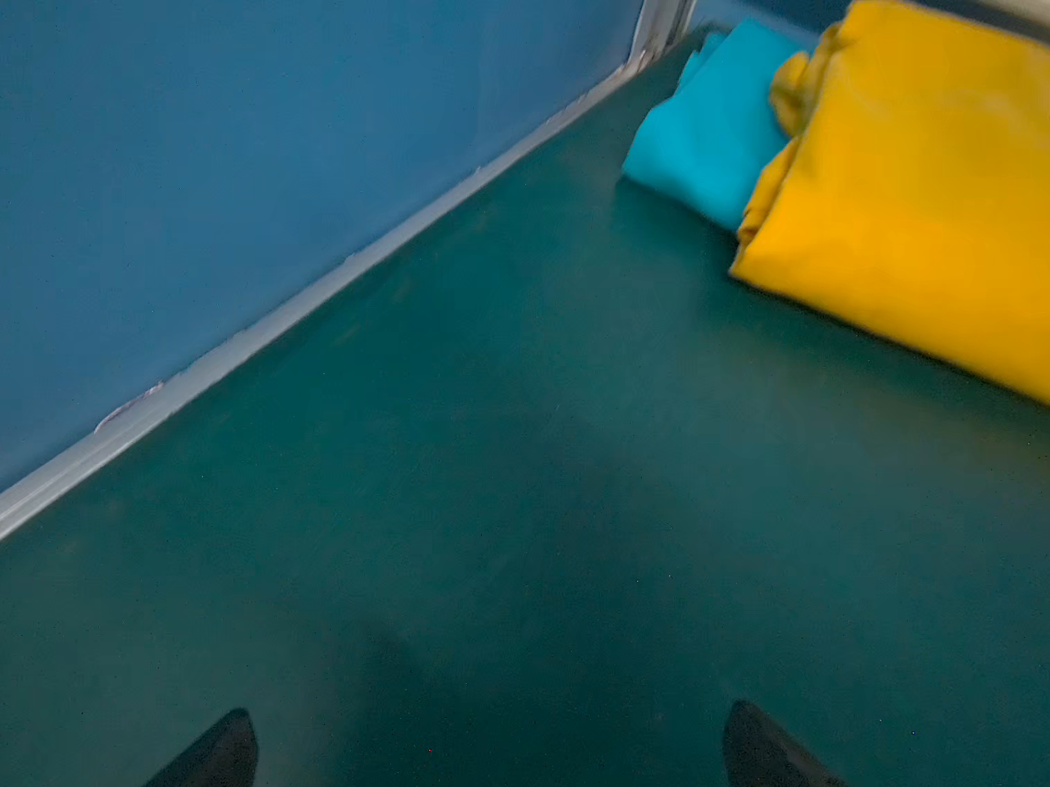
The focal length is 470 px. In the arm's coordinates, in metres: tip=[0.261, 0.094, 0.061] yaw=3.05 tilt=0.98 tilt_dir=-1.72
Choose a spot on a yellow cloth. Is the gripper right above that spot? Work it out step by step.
Yellow cloth: at (953, 214)
Spot straight below the gripper: (474, 701)
Error right in the picture ≈ 0.196 m
Error up in the picture ≈ 0.165 m
Picture right, in the arm's axes = (cos(yaw), sin(yaw)) = (cos(3.05), sin(3.05)) = (-0.996, 0.091)
Picture up, in the arm's axes = (-sin(yaw), cos(yaw)) = (-0.091, -0.996)
Move = error right · picture right + error up · picture up = 0.196 · (-0.996, 0.091) + 0.165 · (-0.091, -0.996) = (-0.210, -0.147) m
Target = tip + move = (0.261, 0.094) + (-0.210, -0.147) = (0.051, -0.053) m
Length of the move = √((-0.210)² + (-0.147)²) = 0.256 m
Lined up (within 0.02 m)? 0.256 ≥ 0.02, so no
